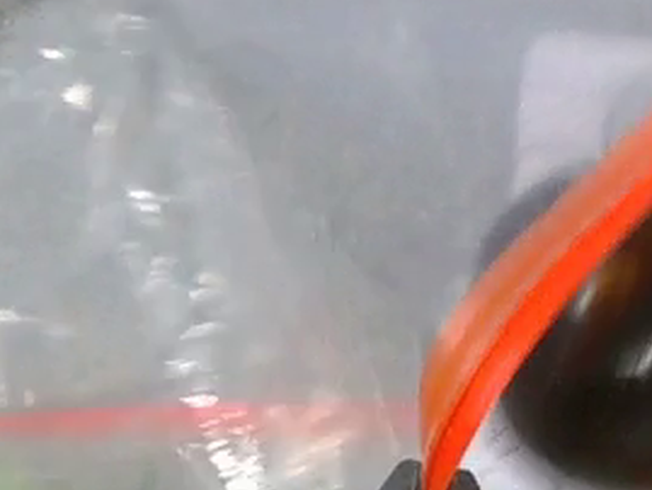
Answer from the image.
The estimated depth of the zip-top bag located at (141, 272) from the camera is 396 mm.
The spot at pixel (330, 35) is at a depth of 463 mm.
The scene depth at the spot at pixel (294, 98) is 443 mm.
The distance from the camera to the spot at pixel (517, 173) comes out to 427 mm.
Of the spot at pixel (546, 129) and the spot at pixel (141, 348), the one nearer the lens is the spot at pixel (141, 348).
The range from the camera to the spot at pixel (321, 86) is 448 mm.
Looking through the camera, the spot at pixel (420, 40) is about 465 mm away.
